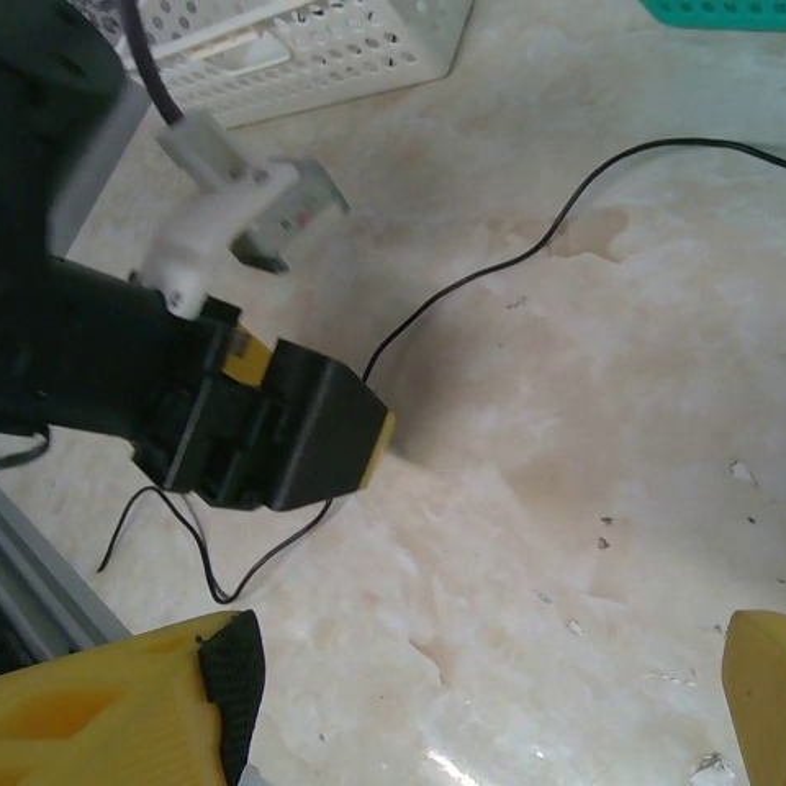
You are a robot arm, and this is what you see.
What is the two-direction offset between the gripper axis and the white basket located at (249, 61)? Left 148 mm, up 89 mm.
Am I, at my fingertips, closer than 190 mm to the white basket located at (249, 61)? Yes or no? No.
